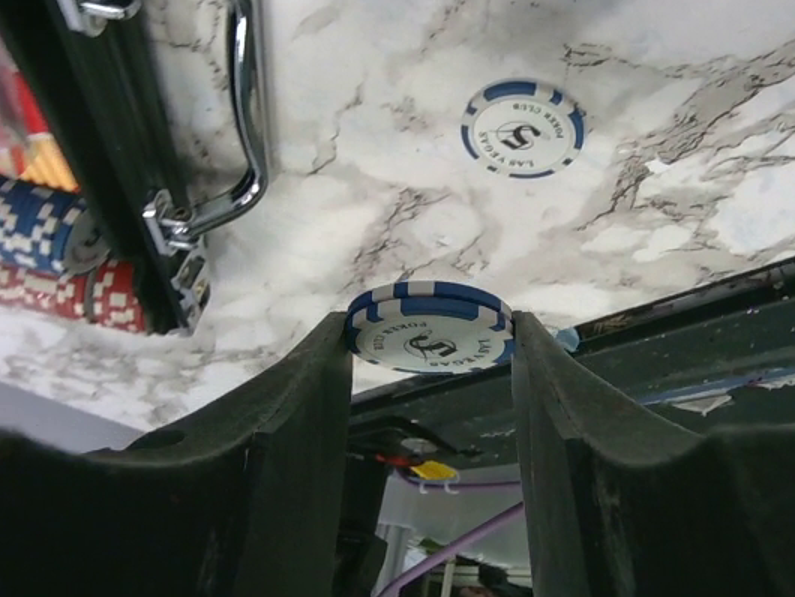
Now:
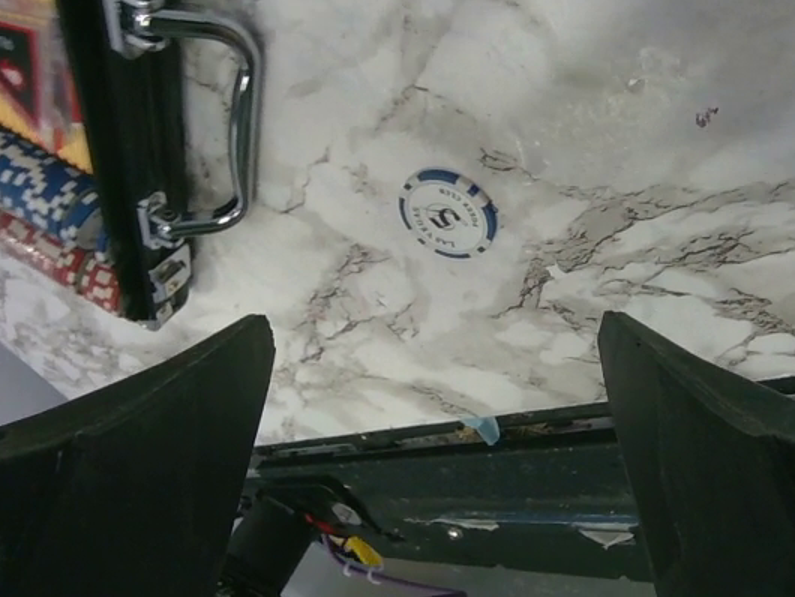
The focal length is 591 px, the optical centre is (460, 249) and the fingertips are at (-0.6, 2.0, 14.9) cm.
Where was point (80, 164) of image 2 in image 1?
[51, 181]
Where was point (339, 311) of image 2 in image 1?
[392, 262]
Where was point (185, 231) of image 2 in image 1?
[205, 227]
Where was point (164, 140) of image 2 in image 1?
[151, 127]
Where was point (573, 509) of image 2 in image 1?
[664, 387]
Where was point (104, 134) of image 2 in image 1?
[84, 140]
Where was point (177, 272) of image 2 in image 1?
[200, 270]
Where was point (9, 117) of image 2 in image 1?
out of view
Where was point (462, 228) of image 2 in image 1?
[543, 143]
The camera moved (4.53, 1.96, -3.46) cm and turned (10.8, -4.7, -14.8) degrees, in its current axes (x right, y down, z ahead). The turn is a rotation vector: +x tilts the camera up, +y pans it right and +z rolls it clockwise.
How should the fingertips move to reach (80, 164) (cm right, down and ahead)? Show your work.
In image 1: (51, 181)
Lens distortion: small
With the camera's turn undone = (51, 181) rotated by (-10.8, 4.7, 14.8) degrees = (140, 203)
Disparity in x = 140 - 80 = 60 px
Pixels from centre = 140 - 460 = -320 px
Depth = (focal length · move right - pixels from centre · move ahead) / disparity = (591 · 4.53 - (-320) · (-3.46)) / 60 = (2677.23 - 1107.2) / 60 = 1570.03 / 60 = 26.2 cm
Right of the camera ≈ -17.1 cm
Down from the camera ≈ -3.8 cm
Offset = (right, down, depth) - fingertips = (-17.1, -3.8, 26.2) - (-0.6, 2.0, 14.9) = (-16.5, -5.8, 11.3) cm
Between the fingers? no
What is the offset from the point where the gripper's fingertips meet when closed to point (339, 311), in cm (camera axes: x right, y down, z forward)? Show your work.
In image 1: (392, 262)
Lens distortion: small
With the camera's turn undone = (392, 262) rotated by (-10.8, 4.7, 14.8) degrees = (424, 362)
Disparity in x = 424 - 339 = 85 px
Pixels from centre = 424 - 460 = -36 px
Depth = (focal length · move right - pixels from centre · move ahead) / disparity = (591 · 4.53 - (-36) · (-3.46)) / 85 = (2677.23 - 124.56) / 85 = 2552.67 / 85 = 30.0 cm
Right of the camera = (x - centre x) · depth / focal length = (339 - 460) · 30.0 / 591 = -6.1 cm
Down from the camera = (y - centre y) · depth / focal length = (311 - 249) · 30.0 / 591 = 3.1 cm
Offset = (right, down, depth) - fingertips = (-6.1, 3.1, 30.0) - (-0.6, 2.0, 14.9) = (-5.5, 1.1, 15.1) cm
Between the fingers? no
